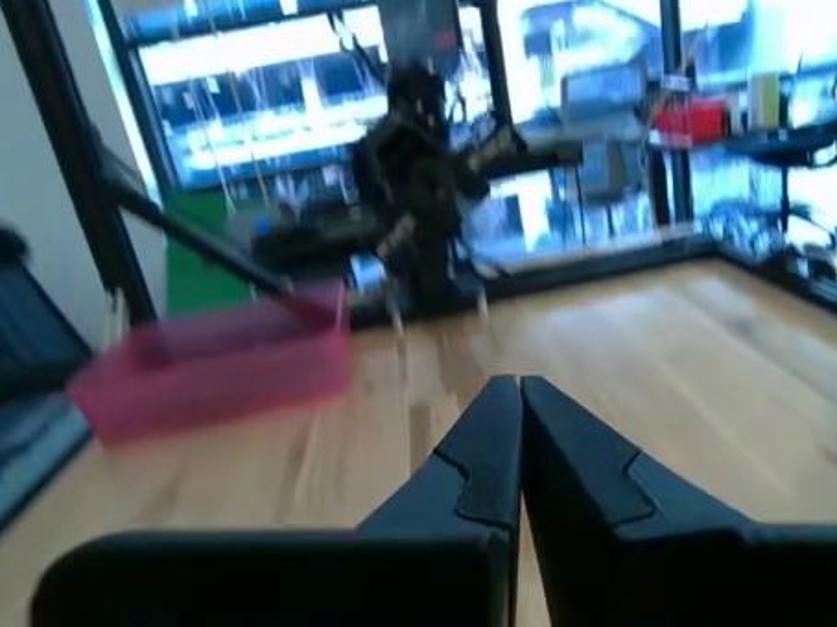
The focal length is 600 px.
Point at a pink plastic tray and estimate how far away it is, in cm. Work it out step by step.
Location: (201, 369)
Edges: (72, 398), (349, 336)
Size in the image = sqrt((349 - 72)^2 + (398 - 336)^2) = 284 px
Physical size: about 25.4 cm
Distance from the camera = focal length * physical size / size in the image = 600 * 25.4 / 284 = 53.7 cm
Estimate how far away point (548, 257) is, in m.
0.865
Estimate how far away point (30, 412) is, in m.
0.692
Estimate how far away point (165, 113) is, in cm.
332.9
